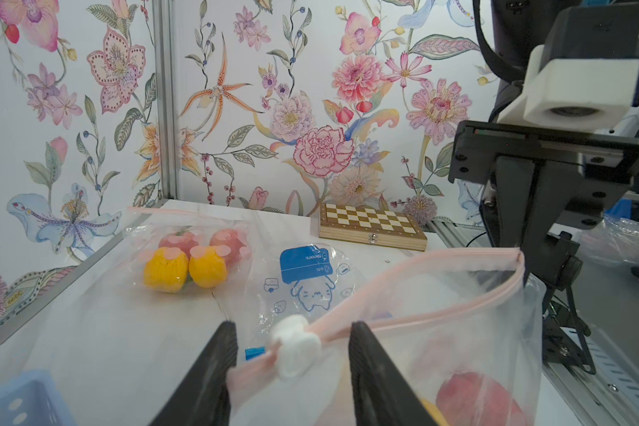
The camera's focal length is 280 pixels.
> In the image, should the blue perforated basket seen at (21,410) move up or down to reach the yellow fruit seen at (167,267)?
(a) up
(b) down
a
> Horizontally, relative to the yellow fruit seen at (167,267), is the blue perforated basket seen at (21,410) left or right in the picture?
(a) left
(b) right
a
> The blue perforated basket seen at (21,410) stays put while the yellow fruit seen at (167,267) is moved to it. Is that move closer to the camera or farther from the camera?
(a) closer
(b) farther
a
